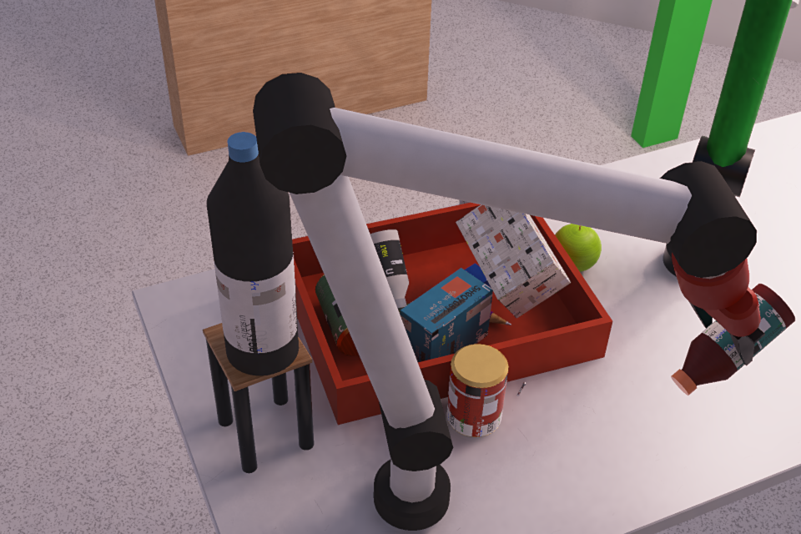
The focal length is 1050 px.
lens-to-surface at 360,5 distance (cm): 307
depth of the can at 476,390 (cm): 133
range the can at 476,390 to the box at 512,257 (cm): 23
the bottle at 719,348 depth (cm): 120
